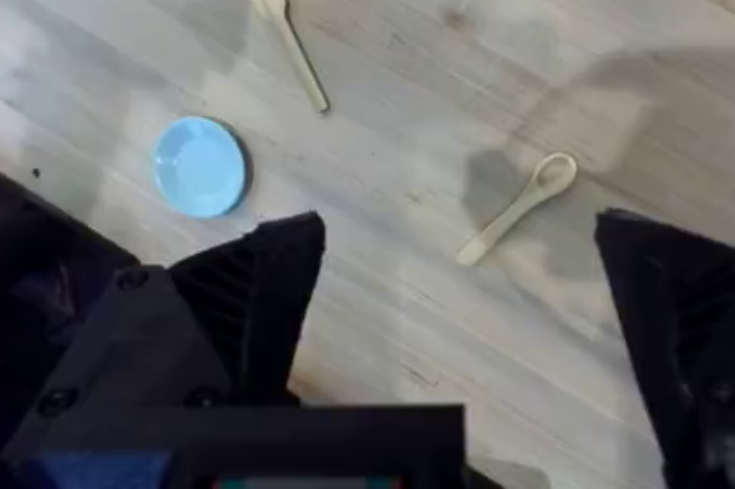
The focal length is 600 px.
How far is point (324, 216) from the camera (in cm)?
45.9
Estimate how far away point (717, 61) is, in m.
0.382
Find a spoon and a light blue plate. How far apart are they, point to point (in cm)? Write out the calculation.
Spoon: at (555, 172), depth ~ 41.6 cm
Light blue plate: at (198, 156), depth ~ 46.7 cm
Gap across the image ~ 27.0 cm
Depth gap = 46.7 - 41.6 = 5.1 cm
Total distance = sqrt(gap across the image**2 + depth gap**2) = sqrt(27.0**2 + 5.1**2) = 27.5 cm
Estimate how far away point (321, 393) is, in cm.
48.8
